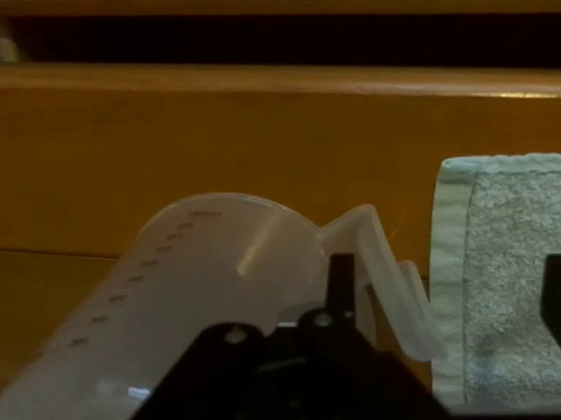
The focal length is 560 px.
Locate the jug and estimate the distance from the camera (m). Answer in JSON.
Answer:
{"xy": [187, 293], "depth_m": 0.183}

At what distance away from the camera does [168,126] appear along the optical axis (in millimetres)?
244

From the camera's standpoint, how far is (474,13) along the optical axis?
0.33 metres

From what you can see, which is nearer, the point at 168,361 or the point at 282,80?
the point at 168,361

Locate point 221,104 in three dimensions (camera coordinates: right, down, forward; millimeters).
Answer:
(-24, -44, 234)

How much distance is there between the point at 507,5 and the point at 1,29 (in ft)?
1.07

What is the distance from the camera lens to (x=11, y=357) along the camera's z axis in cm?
32.0

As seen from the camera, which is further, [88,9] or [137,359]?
[88,9]

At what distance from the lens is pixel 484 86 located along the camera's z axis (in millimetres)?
204

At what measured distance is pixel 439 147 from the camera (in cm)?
21.4

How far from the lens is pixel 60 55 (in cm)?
41.9

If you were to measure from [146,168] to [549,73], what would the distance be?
0.568ft

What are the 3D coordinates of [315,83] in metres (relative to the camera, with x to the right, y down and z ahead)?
(0.014, -0.051, 0.222)

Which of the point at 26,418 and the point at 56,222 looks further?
the point at 56,222

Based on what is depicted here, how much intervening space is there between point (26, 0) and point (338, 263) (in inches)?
12.66

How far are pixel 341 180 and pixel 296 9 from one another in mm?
159

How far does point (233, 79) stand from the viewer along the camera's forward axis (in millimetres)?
233

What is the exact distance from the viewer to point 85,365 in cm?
15.1
